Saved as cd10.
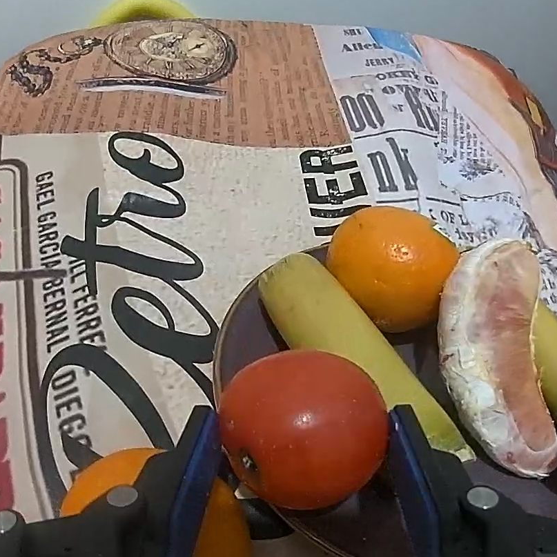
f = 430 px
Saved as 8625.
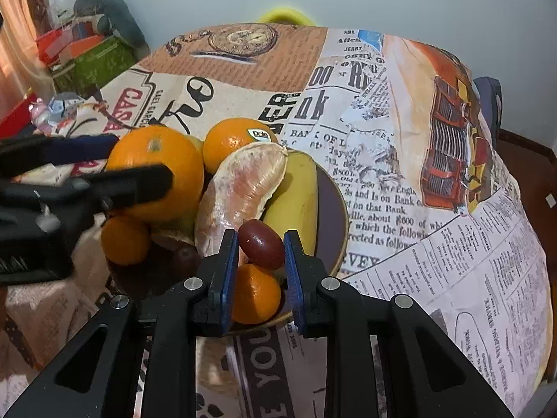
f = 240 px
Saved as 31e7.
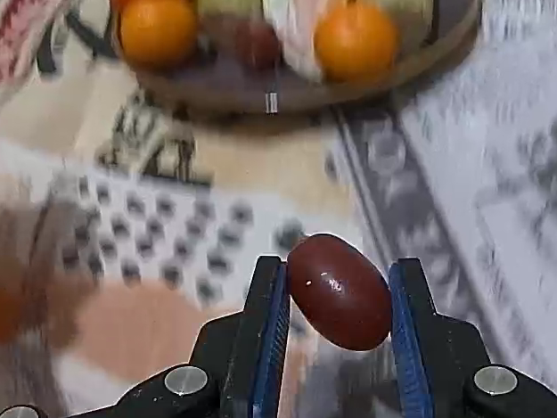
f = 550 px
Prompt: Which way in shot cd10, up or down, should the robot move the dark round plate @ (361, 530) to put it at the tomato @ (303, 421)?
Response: Up.

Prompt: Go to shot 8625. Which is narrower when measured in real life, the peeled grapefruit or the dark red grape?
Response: The dark red grape.

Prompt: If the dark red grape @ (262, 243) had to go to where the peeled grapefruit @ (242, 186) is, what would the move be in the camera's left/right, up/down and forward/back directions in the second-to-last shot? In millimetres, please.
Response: 12 millimeters left / 26 millimeters up / 45 millimeters forward.

